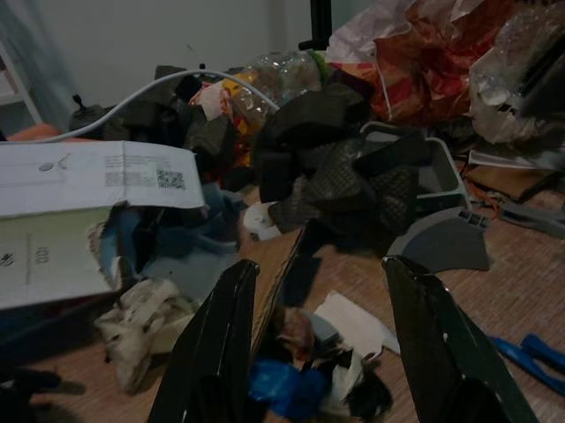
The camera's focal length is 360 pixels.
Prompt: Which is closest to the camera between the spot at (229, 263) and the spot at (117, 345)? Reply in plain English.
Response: Between the spot at (229, 263) and the spot at (117, 345), the one that comes first in depth is the spot at (117, 345).

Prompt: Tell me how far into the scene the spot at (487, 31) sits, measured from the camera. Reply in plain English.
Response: The picture puts the spot at (487, 31) at a depth of 27.4 cm.

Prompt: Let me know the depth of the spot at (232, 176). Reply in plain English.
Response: The camera sees the spot at (232, 176) at a depth of 32.2 cm.

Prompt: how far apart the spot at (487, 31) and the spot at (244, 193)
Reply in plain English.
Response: The segment joining the spot at (487, 31) and the spot at (244, 193) has a length of 23.2 cm.

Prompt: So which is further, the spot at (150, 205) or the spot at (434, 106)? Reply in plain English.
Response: Measured from the camera, the farther of the spot at (150, 205) and the spot at (434, 106) is the spot at (434, 106).

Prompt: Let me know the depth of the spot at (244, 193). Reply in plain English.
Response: From the lens, the spot at (244, 193) is about 31.7 cm away.

